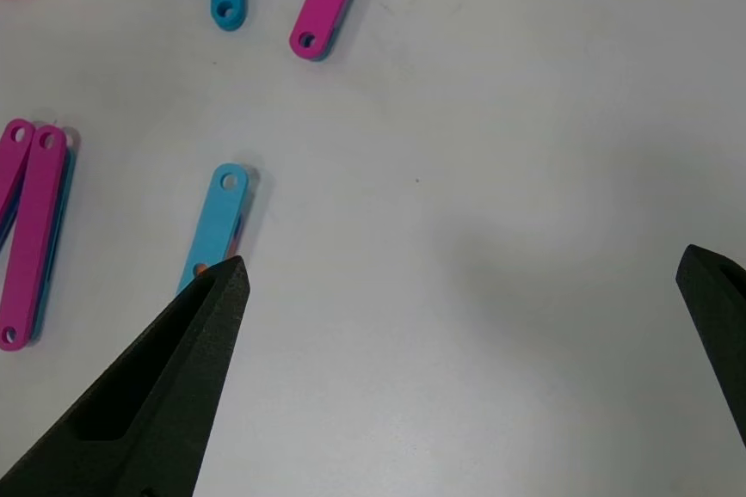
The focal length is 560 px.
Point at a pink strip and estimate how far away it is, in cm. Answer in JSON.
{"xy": [35, 214], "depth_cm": 31.2}
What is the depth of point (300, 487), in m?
0.284
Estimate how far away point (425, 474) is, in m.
0.275
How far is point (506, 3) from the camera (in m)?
0.295
